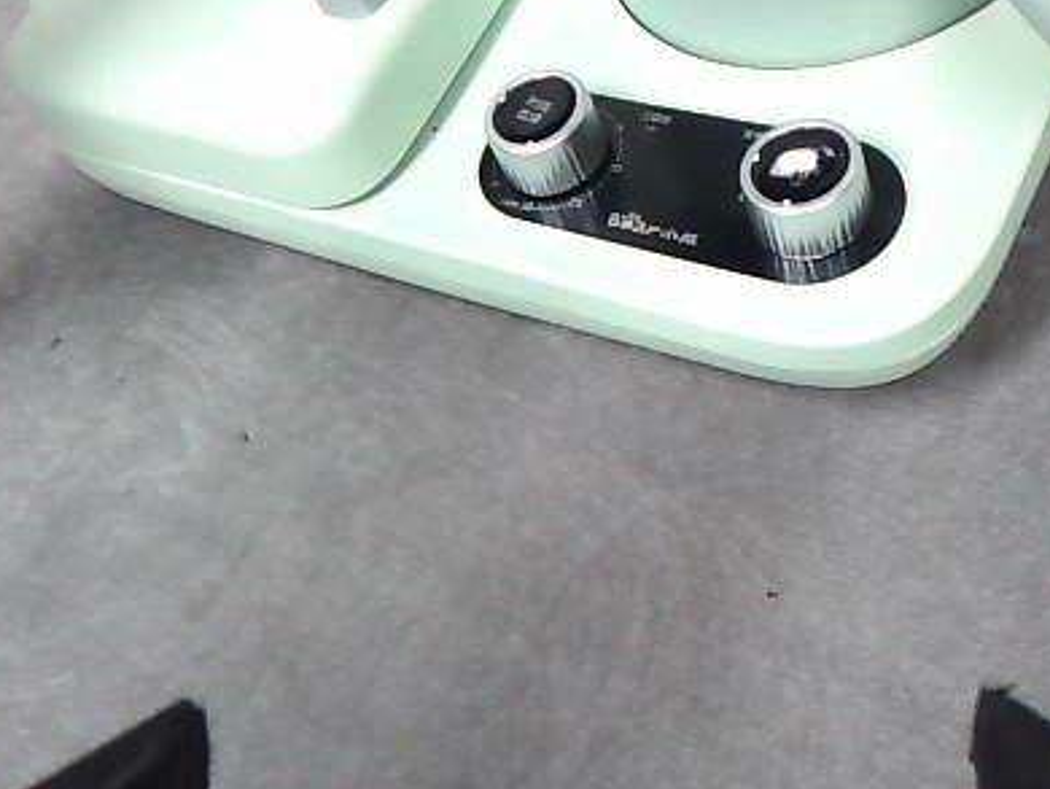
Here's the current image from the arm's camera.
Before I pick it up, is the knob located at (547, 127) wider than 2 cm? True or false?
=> true
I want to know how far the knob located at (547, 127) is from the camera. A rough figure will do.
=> Approximately 36 cm.
